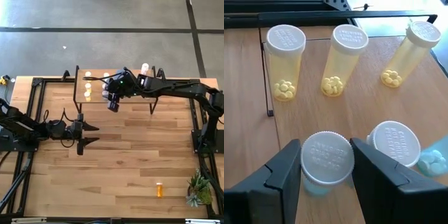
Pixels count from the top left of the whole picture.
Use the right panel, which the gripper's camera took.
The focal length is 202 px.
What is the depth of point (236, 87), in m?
0.351
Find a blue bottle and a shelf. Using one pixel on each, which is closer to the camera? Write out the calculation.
Blue bottle: pixel (327, 159), depth ≈ 9.5 cm
Shelf: pixel (366, 112), depth ≈ 18.4 cm
Depths: 9.5 < 18.4
Closer: blue bottle
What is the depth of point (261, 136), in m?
0.312
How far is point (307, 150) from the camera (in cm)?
9.6
